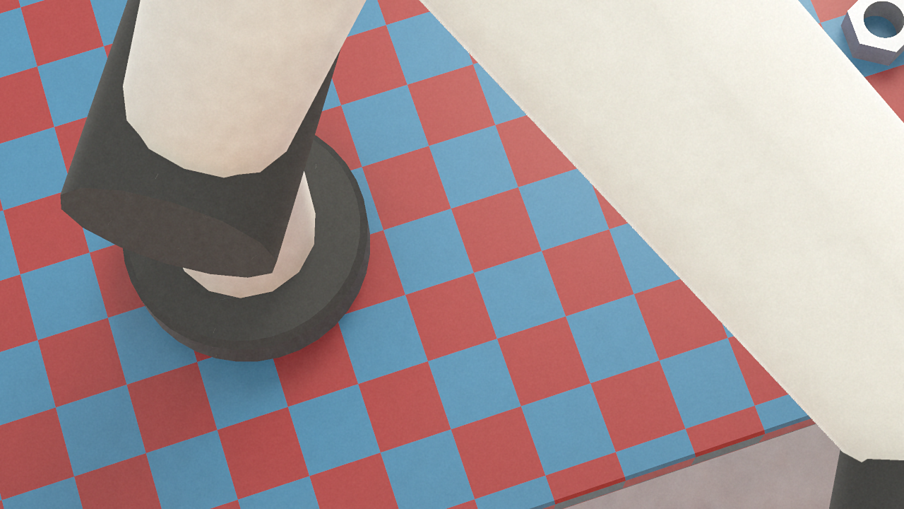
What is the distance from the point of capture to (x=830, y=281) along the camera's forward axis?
505mm

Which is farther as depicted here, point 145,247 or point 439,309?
point 439,309

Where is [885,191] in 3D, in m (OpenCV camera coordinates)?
(0.126, -0.018, 0.504)

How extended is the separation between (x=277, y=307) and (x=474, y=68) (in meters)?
0.199

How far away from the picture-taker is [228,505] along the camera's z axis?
38.36 inches

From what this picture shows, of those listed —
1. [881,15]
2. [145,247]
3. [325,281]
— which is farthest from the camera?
[881,15]

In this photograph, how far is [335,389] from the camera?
0.994 metres

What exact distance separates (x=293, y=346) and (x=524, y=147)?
18.5cm

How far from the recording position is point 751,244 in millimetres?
504

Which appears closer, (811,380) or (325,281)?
(811,380)

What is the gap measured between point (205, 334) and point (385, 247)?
12.2 cm

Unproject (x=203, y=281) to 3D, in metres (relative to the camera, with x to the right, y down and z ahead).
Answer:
(-0.139, 0.015, 0.964)

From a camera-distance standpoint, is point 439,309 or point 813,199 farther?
point 439,309

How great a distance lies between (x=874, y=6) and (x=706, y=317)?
0.221 meters

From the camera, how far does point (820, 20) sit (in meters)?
1.063

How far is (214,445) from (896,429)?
53.5 cm

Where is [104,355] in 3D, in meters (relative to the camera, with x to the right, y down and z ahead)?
(-0.201, 0.058, 1.002)

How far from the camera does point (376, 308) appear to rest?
100.9cm

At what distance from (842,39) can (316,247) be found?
0.349 m

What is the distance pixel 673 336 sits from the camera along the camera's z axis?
1.002 m

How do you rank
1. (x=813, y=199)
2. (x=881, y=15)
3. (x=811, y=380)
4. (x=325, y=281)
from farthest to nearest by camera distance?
(x=881, y=15)
(x=325, y=281)
(x=811, y=380)
(x=813, y=199)

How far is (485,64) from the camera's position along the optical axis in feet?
1.679

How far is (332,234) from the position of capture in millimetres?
987
